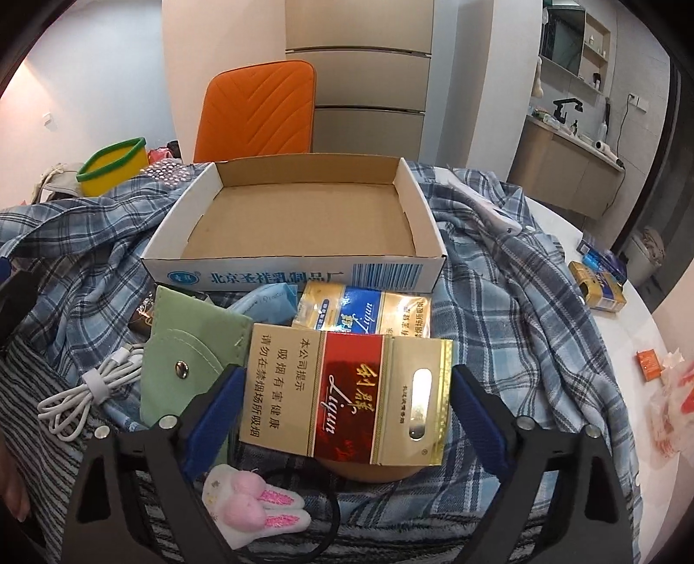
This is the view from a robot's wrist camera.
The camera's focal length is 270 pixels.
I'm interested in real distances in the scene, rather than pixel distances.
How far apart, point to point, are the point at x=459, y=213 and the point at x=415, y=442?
~25 centimeters
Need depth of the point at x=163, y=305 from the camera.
~12 centimeters
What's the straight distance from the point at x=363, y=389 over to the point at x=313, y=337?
~3 centimeters
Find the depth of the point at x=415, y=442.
~9 centimeters
